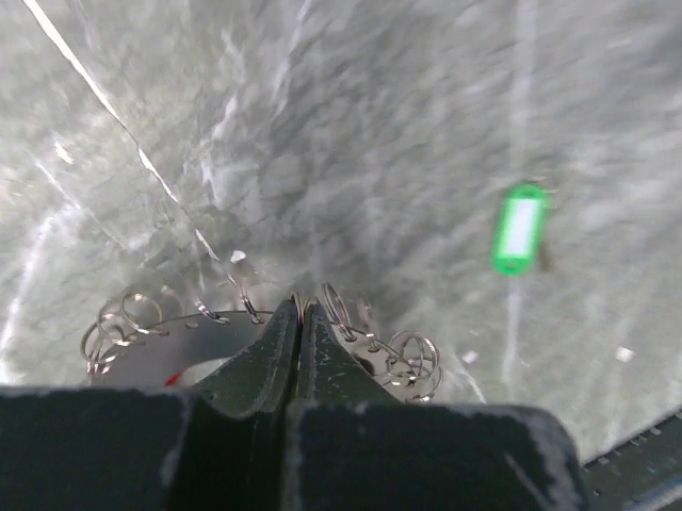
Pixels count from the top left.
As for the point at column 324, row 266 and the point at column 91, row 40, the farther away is the point at column 324, row 266.
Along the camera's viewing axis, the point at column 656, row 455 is 331 mm out.
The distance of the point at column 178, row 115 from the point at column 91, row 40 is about 40 mm.
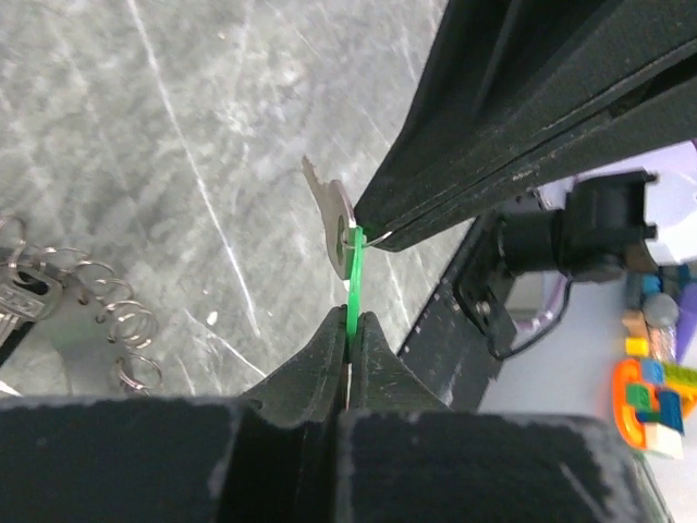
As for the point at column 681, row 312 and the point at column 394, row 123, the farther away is the point at column 681, row 312.
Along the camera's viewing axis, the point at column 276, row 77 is 316 mm out.
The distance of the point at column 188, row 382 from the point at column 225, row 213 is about 99 mm.
